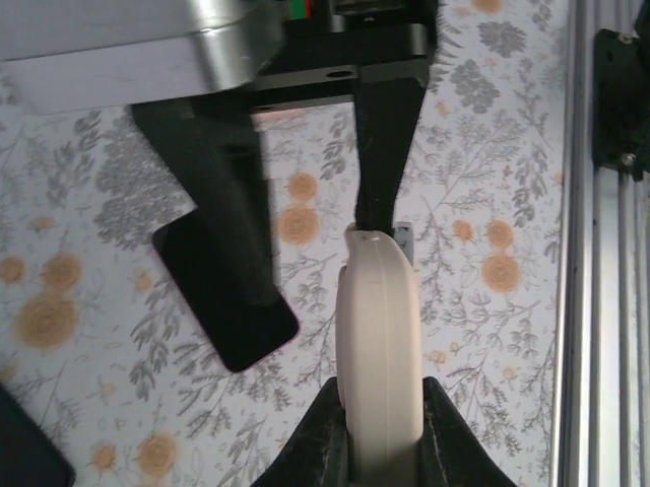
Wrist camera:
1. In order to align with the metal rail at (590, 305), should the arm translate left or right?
right
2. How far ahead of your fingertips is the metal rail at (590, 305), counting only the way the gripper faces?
~29.8 centimetres
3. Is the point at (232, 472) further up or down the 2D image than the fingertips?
down
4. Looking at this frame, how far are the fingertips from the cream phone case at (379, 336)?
~3.3 centimetres
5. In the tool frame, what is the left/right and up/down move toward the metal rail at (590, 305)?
21.0 centimetres to the right and 16.9 centimetres down
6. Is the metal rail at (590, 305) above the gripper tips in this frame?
yes
